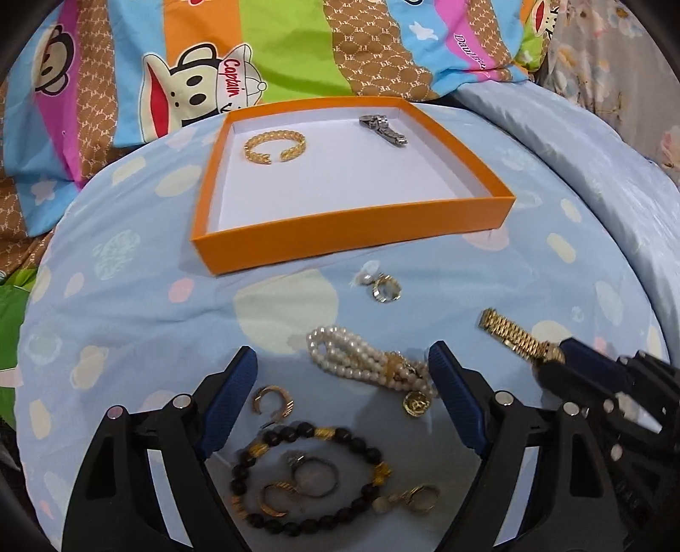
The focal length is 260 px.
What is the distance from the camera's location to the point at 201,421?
6.3 cm

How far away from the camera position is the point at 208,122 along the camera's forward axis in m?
0.270

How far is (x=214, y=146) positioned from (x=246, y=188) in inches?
1.89

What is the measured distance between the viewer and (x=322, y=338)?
12.2 centimetres

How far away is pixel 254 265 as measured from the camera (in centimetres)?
14.3

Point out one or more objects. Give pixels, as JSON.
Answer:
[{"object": "dark beaded bracelet", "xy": [306, 480]}, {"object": "multi-strand pearl bracelet", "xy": [366, 361]}]

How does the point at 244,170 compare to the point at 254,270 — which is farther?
the point at 244,170

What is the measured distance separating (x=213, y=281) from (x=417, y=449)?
141 millimetres

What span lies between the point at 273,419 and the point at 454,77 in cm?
54.0

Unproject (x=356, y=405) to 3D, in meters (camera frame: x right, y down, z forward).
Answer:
(0.007, 0.058, 0.107)

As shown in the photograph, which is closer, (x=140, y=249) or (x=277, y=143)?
(x=140, y=249)

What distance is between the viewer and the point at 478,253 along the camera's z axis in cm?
15.7

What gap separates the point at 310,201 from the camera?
0.181 m

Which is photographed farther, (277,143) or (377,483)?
(277,143)

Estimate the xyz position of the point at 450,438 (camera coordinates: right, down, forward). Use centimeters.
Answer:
(5.1, 7.6, 9.6)

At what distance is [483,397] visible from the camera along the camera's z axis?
0.231ft

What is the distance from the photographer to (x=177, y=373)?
111 mm

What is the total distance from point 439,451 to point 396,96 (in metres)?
0.442
